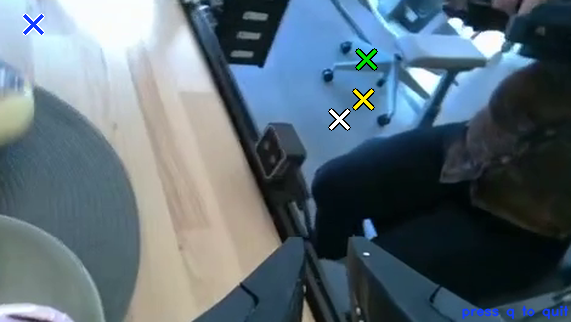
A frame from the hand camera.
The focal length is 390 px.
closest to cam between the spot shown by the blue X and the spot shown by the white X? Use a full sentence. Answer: Of the spot shown by the blue X and the spot shown by the white X, the lower depth value goes to the spot shown by the blue X.
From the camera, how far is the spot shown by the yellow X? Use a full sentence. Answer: The camera is separated from the spot shown by the yellow X by 2.424 m.
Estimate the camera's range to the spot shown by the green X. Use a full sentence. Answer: In this image, the depth of the spot shown by the green X is roughly 2.650 m.
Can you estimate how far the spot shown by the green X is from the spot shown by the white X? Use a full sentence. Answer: The estimated distance from the spot shown by the green X to the spot shown by the white X is 0.689 m.
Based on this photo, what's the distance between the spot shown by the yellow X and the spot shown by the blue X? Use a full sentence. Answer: The spot shown by the yellow X and the spot shown by the blue X sit about 2.136 m from each other.
